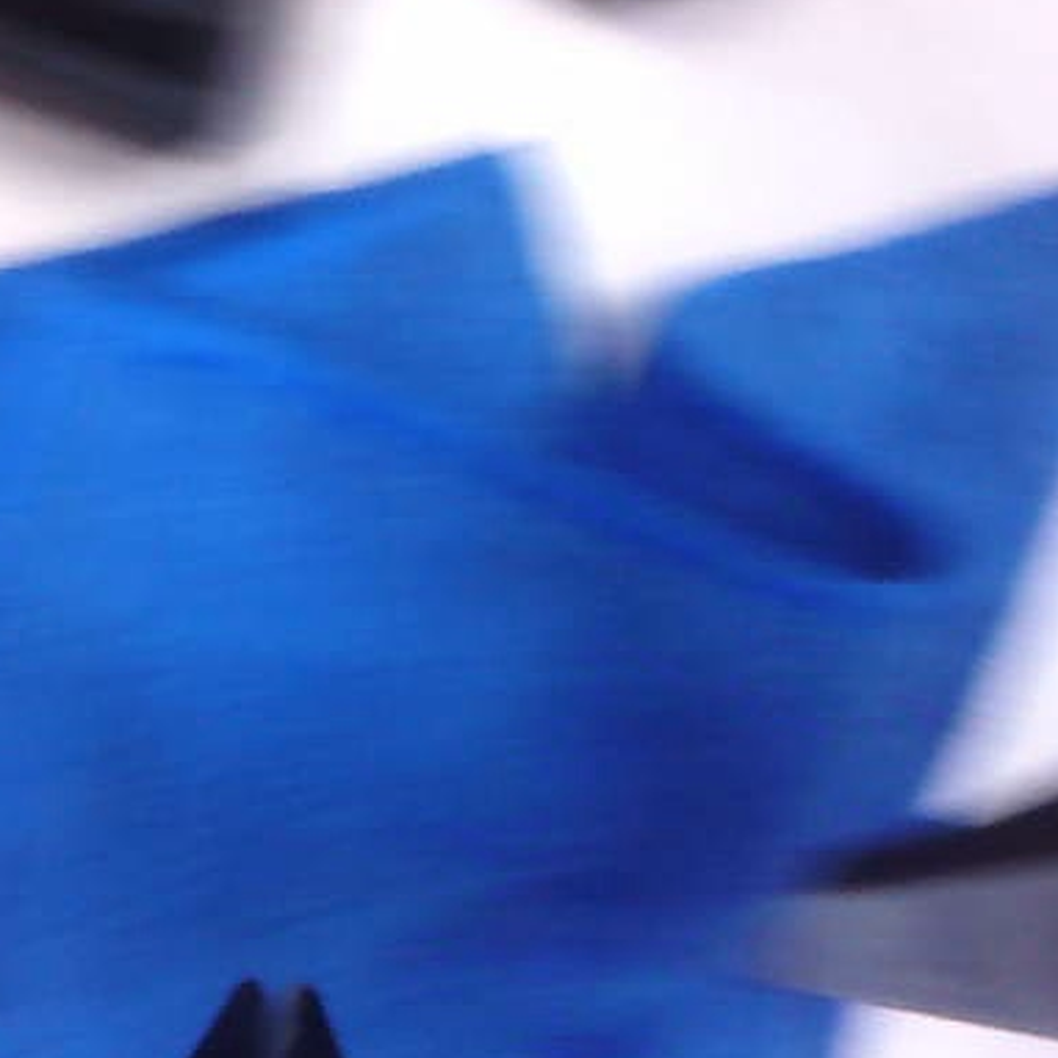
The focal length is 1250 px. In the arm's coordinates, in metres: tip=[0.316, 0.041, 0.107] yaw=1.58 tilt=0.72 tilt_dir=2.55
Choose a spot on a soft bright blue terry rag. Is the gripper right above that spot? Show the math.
Soft bright blue terry rag: pixel (181, 613)
Where the gripper would land: (61, 824)
Error right in the image ≈ 0.014 m
Error up in the image ≈ 0.027 m
Image right, in the arm's axes = (cos(yaw), sin(yaw)) = (cos(1.58), sin(1.58)) = (-0.009, 1.000)
Image up, in the arm's axes = (-sin(yaw), cos(yaw)) = (-1.000, -0.009)
Move = error right · image right + error up · image up = 0.014 · (-0.009, 1.000) + 0.027 · (-1.000, -0.009) = (-0.027, 0.014) m
Target = tip + move = (0.316, 0.041) + (-0.027, 0.014) = (0.289, 0.055) m
Length of the move = √((-0.027)² + 0.014²) = 0.030 m
Lined up (within 0.02 m)? 0.030 ≥ 0.02, so no
